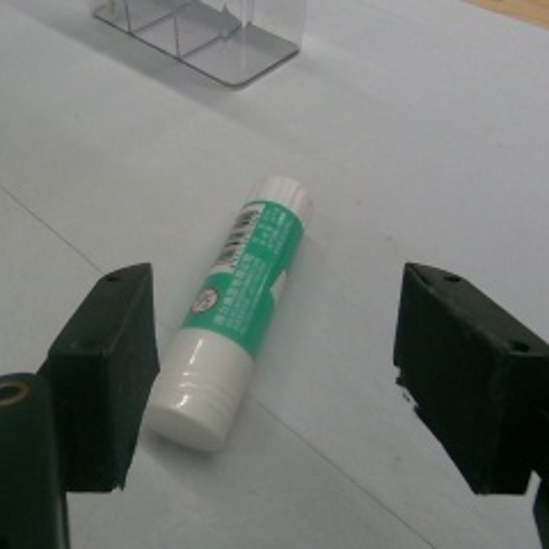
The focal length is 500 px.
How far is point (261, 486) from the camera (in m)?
0.14
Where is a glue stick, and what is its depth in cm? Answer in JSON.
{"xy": [211, 353], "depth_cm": 13.9}
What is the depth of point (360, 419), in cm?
15.3
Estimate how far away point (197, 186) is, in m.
0.21
